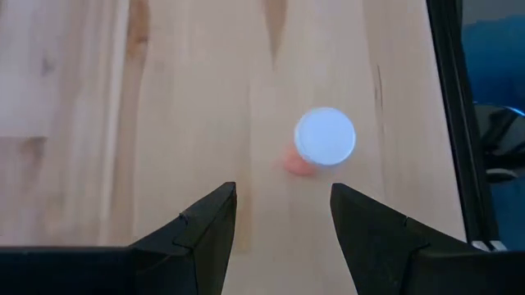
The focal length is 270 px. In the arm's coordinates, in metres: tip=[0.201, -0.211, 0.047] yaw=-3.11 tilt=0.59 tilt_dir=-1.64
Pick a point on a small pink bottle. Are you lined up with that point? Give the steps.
Small pink bottle: pixel (316, 147)
Spot straight below the gripper: (273, 202)
Offset right in the picture ≈ 0.013 m
Offset up in the picture ≈ 0.021 m
Picture right, in the arm's axes = (cos(yaw), sin(yaw)) = (cos(-3.11), sin(-3.11)) = (-1.000, -0.032)
Picture up, in the arm's axes = (-sin(yaw), cos(yaw)) = (0.032, -1.000)
Move = offset right · picture right + offset up · picture up = 0.013 · (-1.000, -0.032) + 0.021 · (0.032, -1.000) = (-0.012, -0.021) m
Target = tip + move = (0.201, -0.211) + (-0.012, -0.021) = (0.189, -0.232) m
Distance to move = √((-0.012)² + (-0.021)²) = 0.024 m
Lined up (within 0.02 m)? 0.024 ≥ 0.02, so no
